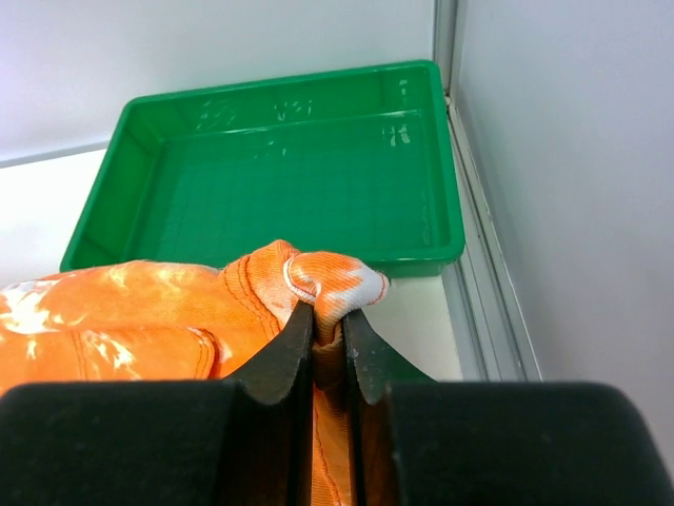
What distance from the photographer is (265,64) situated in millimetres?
503

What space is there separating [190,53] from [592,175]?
0.446 meters

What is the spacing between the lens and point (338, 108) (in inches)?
19.21

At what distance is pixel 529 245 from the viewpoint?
36.2 centimetres

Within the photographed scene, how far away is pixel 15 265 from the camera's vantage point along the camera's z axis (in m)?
0.480

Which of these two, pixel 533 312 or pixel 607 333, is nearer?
pixel 607 333

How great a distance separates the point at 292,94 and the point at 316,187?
115 millimetres

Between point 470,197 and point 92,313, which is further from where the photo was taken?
point 470,197

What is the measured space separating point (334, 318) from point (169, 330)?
86 millimetres

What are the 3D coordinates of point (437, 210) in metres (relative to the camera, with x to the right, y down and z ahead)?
(0.101, -0.043, 0.407)

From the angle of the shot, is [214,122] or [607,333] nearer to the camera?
[607,333]

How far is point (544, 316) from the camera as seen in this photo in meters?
0.347

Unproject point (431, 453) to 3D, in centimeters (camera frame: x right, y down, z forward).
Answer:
(0.8, 1.6, 3.2)

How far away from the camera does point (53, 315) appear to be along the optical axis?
0.181 m

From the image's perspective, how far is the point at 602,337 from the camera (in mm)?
262

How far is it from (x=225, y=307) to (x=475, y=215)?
1.221 feet

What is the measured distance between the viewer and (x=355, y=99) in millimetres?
477

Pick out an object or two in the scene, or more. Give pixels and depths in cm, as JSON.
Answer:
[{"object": "waistband", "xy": [328, 279], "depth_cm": 12.1}, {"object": "green tray", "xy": [264, 158], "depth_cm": 49.5}]
